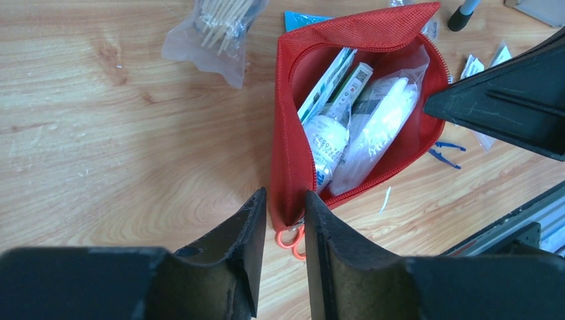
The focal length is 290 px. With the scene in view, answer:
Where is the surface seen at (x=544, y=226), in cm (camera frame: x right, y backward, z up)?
(49.5, -54.8, -12.2)

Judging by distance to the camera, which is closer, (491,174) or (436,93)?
(436,93)

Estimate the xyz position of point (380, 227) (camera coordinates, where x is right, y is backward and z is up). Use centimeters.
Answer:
(10.6, -33.2, -7.4)

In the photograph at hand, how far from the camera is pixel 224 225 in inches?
3.83

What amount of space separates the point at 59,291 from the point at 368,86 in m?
0.218

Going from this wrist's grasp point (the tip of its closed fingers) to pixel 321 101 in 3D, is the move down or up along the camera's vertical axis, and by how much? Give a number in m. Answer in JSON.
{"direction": "up", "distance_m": 0.060}

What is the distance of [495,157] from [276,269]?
375mm

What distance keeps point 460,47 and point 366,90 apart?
228 millimetres

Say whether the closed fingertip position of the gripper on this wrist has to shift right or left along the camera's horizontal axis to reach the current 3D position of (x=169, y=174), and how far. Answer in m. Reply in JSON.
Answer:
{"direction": "left", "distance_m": 0.087}

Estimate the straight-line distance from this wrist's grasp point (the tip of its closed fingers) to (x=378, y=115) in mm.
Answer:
95

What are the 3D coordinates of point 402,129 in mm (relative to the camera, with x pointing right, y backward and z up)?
(82, -205, 24)

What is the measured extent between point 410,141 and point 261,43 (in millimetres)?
140

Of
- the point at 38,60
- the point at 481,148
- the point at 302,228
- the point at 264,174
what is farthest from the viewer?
the point at 481,148

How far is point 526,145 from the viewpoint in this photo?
6.61 inches

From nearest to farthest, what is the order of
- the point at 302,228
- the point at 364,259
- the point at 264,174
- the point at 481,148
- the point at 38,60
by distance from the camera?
the point at 364,259
the point at 38,60
the point at 264,174
the point at 302,228
the point at 481,148

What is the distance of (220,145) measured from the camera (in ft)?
0.759

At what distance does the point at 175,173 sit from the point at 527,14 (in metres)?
0.525

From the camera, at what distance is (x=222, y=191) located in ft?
0.778

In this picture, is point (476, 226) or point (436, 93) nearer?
point (436, 93)

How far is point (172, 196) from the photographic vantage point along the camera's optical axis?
22.0 centimetres

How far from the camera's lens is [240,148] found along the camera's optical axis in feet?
0.786

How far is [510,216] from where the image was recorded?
0.480m

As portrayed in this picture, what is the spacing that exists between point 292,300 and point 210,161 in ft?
0.537

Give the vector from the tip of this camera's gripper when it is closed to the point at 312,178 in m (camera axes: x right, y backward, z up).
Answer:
(0.014, -0.005, 0.009)

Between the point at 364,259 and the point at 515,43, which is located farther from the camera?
the point at 515,43

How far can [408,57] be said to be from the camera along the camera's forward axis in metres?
0.196

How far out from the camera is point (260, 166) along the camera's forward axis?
0.251 metres
